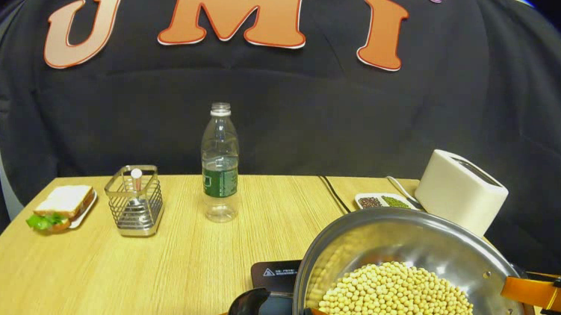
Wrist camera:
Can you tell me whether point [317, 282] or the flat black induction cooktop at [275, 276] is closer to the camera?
Point [317, 282] is nearer.
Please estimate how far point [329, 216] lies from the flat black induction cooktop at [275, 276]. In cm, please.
They're about 24.7cm apart.
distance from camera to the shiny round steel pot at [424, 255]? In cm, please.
Roughly 23.9cm.
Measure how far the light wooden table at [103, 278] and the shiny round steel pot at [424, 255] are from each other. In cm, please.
About 45.4cm.
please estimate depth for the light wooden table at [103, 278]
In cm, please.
I'd estimate 23.5cm.
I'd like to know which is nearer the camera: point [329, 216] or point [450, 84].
point [329, 216]
